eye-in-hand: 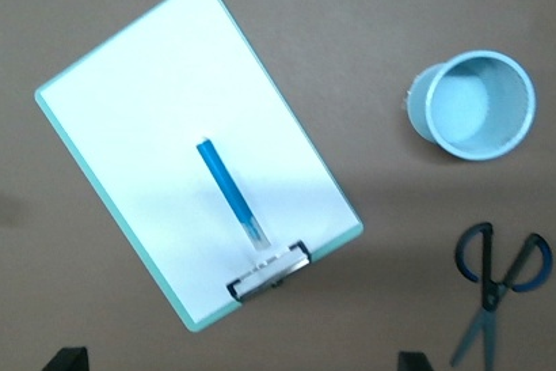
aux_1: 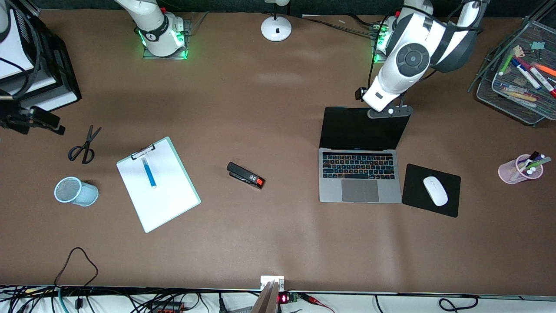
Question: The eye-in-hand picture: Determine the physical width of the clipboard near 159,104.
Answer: 22.1 cm

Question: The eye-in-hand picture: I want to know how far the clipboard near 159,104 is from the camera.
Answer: 54.7 cm

